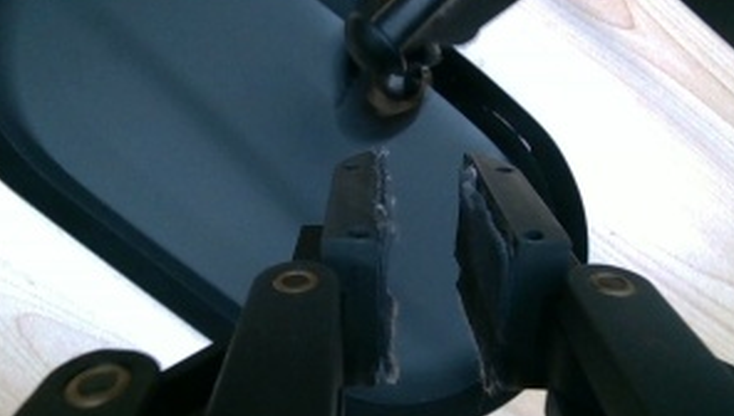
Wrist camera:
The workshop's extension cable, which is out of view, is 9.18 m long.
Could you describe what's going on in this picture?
A dark two-jawed gripper is held open over a blue-grey, tray-like object with rounded ends and a dark rim. It rests on a pale surface with wood grain, and a dark rod-like piece with a shiny rounded part is visible near the top.
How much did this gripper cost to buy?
Can't tell from the photo.
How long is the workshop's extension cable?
The extension cable is 9.18 m long.
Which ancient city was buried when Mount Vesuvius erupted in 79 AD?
Pompeii was buried by that eruption, along with nearby towns such as Herculaneum.
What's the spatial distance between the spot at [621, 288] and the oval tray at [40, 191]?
249 millimetres
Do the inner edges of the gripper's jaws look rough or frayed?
Yes, their inner edges look ragged.
